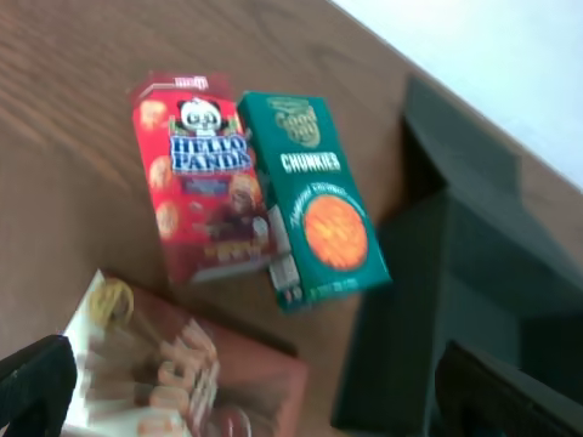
Moving the Hello Panda box at (197, 155) over to the teal cardboard cookie box at (327, 266) requires a horizontal shift in the frame to the right.
Vertical direction in the photo, the Hello Panda box at (197, 155) to the teal cardboard cookie box at (327, 266): down.
